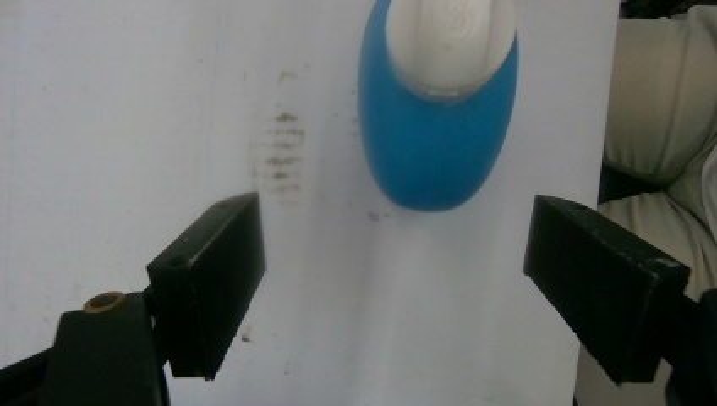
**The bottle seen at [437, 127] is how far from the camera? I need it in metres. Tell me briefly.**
Looks like 0.111m.

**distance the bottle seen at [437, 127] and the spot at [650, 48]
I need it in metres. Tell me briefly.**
~0.401m

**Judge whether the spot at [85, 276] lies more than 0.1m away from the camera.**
yes

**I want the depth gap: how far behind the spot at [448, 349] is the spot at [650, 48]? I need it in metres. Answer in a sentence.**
It's 0.091m deeper.

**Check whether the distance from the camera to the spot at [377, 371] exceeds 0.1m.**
yes

